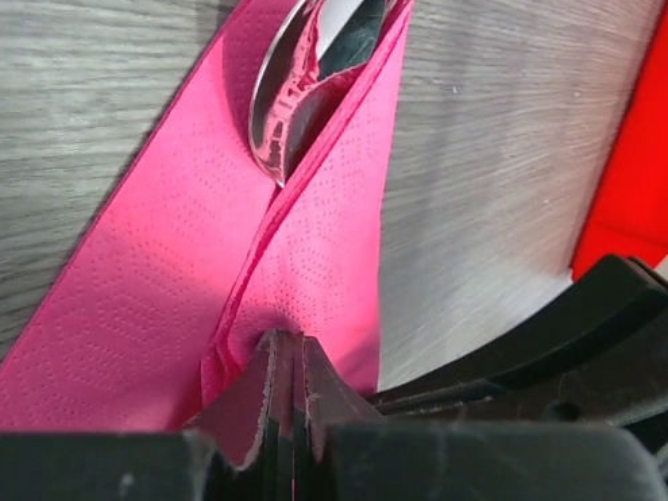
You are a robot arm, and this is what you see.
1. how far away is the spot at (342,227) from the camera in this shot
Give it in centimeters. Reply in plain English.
From the viewpoint of this photo, the spot at (342,227) is 14.9 cm away.
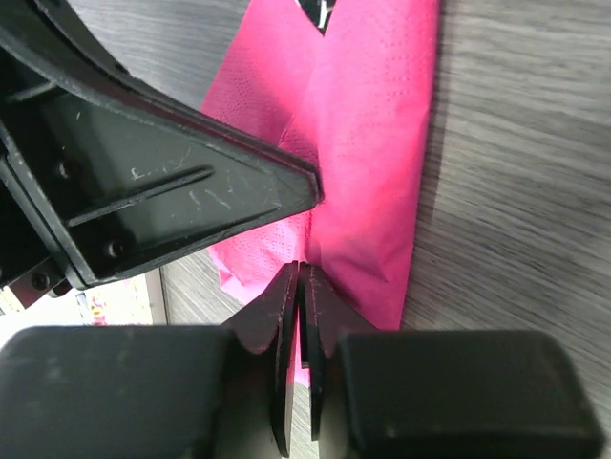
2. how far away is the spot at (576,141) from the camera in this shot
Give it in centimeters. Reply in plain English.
From the viewpoint of this photo, the spot at (576,141) is 8.2 cm away.
